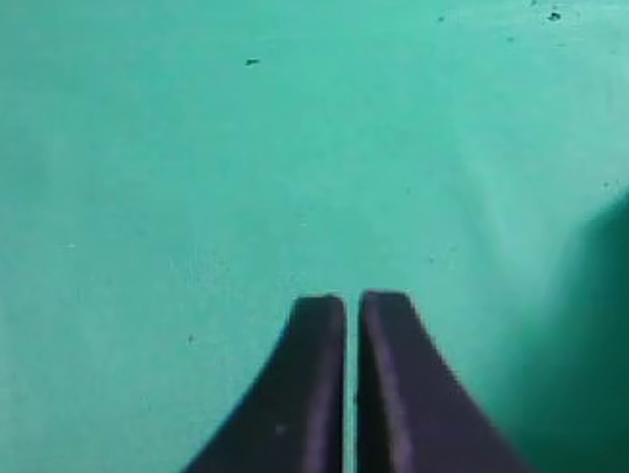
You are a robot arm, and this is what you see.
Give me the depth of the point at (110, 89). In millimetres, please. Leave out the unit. 375
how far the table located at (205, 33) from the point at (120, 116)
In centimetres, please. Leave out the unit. 6.0
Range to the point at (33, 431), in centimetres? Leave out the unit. 26.9
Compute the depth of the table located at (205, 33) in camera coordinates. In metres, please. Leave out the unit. 0.398
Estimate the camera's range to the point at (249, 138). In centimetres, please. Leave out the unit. 34.9
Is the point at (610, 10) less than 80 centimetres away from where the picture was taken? yes
